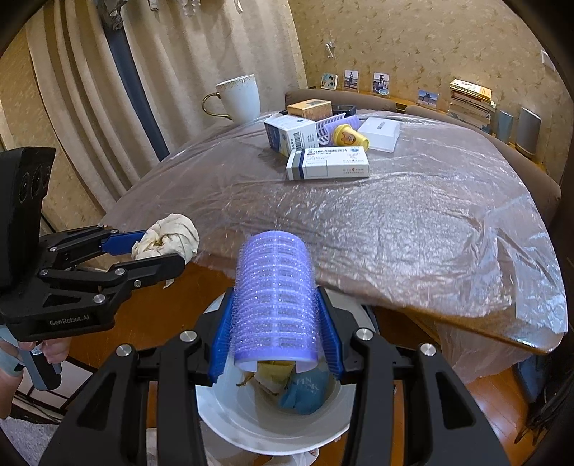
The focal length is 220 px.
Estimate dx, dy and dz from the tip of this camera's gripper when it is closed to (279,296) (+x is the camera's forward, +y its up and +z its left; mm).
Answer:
(-37, 13, 0)

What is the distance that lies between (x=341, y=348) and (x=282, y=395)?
43.2cm

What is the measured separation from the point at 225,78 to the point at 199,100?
0.769ft

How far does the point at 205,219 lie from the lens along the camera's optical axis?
0.772ft

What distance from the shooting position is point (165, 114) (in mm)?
1073

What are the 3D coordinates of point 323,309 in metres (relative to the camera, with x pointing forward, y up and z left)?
(0.094, -0.030, -0.021)

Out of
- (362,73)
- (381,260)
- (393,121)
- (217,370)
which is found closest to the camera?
(217,370)

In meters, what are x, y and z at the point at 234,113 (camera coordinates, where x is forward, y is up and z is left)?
(0.427, 0.286, 0.095)

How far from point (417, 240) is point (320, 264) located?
0.277 feet

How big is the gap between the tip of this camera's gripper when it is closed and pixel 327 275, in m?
0.05

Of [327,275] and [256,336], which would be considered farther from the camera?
[327,275]

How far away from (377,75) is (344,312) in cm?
153.2

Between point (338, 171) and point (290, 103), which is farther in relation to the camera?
point (290, 103)

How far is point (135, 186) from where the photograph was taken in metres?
0.38

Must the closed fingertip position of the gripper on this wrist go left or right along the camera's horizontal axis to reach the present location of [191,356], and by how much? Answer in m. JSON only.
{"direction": "left", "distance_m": 0.032}

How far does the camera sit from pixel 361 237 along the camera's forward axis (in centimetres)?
17.2

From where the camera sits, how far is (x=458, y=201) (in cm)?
17.0

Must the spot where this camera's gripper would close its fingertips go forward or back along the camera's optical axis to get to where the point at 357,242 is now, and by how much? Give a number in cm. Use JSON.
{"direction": "forward", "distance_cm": 4.0}

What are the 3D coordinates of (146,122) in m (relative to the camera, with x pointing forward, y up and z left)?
(1.011, 0.714, 0.785)

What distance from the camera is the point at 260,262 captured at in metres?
0.11

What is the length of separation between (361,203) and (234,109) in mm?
381

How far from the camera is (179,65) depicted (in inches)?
36.50

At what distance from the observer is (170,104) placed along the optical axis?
1042mm

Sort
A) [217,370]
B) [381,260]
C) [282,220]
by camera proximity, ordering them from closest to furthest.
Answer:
[217,370], [381,260], [282,220]

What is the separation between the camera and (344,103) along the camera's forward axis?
1.11 metres

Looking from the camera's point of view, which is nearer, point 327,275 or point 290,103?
point 327,275

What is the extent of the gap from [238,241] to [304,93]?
1590 mm
